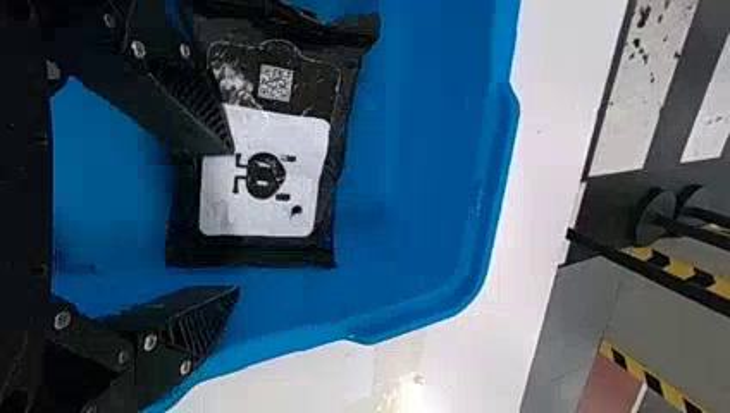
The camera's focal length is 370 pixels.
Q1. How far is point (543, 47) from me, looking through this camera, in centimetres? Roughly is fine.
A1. 27 cm from the camera.

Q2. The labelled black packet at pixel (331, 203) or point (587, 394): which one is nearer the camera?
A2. The labelled black packet at pixel (331, 203) sits closer.

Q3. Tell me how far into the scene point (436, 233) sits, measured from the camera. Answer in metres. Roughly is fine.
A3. Close to 0.22 m.

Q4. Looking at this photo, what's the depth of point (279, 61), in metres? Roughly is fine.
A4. That's 0.18 m.

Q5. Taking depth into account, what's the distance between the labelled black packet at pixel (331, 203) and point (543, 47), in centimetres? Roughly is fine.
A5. Just about 19 cm.

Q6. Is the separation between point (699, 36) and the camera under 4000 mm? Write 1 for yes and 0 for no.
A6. 1

